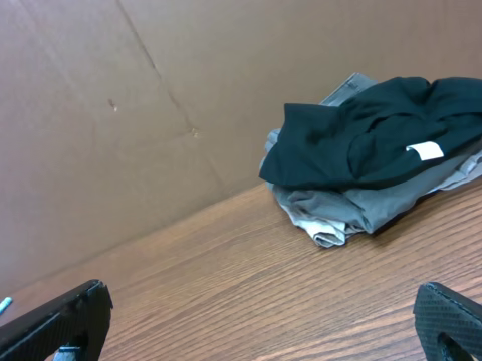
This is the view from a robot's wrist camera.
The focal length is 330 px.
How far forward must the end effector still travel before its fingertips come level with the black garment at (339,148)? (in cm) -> 29.7 cm.
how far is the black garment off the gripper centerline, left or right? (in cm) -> 9.0 cm right.
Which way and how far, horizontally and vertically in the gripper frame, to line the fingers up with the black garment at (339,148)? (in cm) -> 9.0 cm right and 5.7 cm down.
